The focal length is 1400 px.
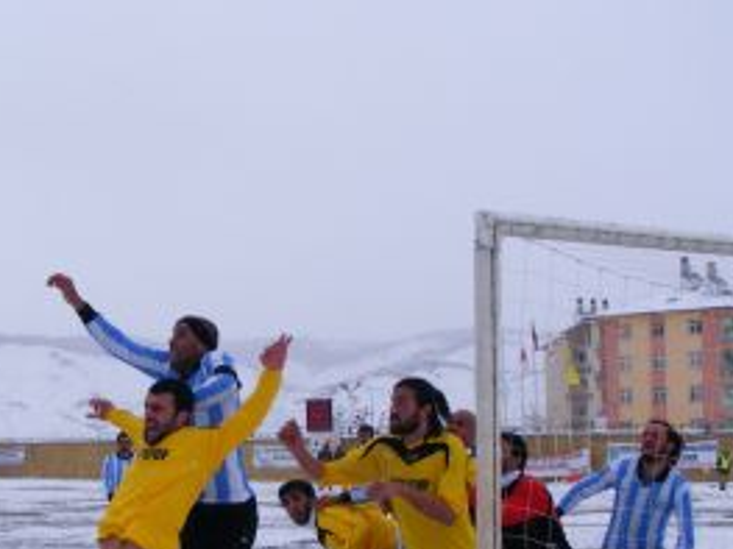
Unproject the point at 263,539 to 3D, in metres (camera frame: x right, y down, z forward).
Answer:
(-1.79, 4.64, 24.19)

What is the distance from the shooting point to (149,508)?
226 inches

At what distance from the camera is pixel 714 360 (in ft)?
133

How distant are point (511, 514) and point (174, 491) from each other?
2.55 metres

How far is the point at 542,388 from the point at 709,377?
102ft

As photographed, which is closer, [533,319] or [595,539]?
[533,319]

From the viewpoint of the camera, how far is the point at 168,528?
5.78 m

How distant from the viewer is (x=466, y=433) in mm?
8827

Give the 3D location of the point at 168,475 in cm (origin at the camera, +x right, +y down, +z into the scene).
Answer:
(-84, 85, 584)

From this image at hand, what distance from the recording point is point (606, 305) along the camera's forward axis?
947cm

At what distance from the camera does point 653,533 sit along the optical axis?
831cm

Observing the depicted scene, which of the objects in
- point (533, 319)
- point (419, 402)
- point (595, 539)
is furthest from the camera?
point (595, 539)

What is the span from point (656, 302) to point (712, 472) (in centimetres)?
1421

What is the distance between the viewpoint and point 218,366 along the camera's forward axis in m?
6.40

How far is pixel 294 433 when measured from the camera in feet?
21.0

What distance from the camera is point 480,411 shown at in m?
6.49

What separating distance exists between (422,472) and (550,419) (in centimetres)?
574

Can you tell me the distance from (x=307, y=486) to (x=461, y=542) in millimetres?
1116

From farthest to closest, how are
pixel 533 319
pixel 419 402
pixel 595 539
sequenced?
pixel 595 539 → pixel 533 319 → pixel 419 402

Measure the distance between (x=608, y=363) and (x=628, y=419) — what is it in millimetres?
3143

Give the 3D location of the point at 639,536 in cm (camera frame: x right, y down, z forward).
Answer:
(160, 155, 835)

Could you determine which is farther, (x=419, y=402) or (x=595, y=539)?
(x=595, y=539)
